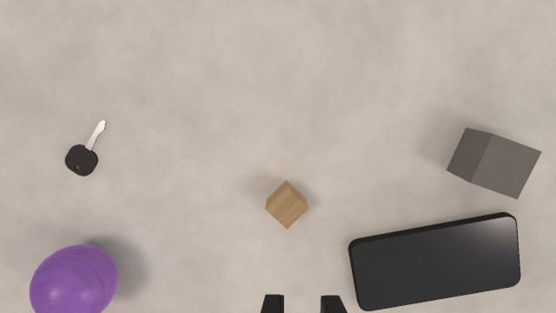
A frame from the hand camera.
The depth of the surface at (x=108, y=267) is 30.1 centimeters.
The depth of the ball located at (x=74, y=281) is 27.7 centimeters.
The depth of the block located at (x=287, y=204) is 29.5 centimeters.
The depth of the phone located at (x=435, y=262) is 32.4 centimeters.
The depth of the cube located at (x=493, y=162) is 27.1 centimeters.
The depth of the surface at (x=69, y=22) is 29.3 centimeters.
The estimated depth of the key located at (x=84, y=154) from the camera is 31.2 centimeters.
From the viewpoint of this photo, the surface at (x=251, y=74) is 30.0 centimeters away.
